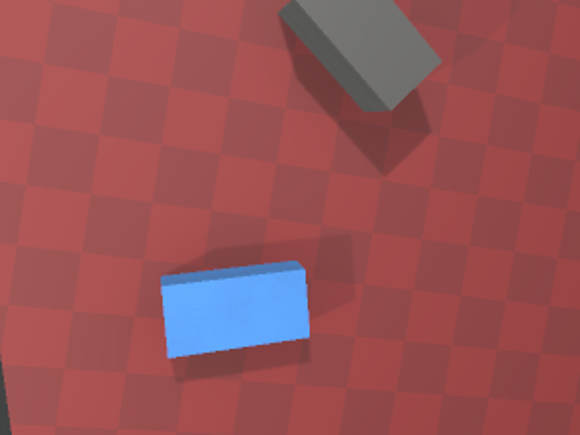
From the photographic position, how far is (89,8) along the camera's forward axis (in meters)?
0.38

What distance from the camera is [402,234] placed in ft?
1.39

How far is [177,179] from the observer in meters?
0.40

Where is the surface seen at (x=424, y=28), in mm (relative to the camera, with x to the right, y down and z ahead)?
(76, -107, 411)

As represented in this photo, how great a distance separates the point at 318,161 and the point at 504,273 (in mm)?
133

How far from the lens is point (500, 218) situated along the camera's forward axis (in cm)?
43.4

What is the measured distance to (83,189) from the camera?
39.0 centimetres

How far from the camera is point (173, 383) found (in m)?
0.41

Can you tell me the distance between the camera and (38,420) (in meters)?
0.40

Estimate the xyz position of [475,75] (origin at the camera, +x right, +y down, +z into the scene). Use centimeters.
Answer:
(10.7, -8.2, 42.0)

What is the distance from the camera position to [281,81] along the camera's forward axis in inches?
15.79

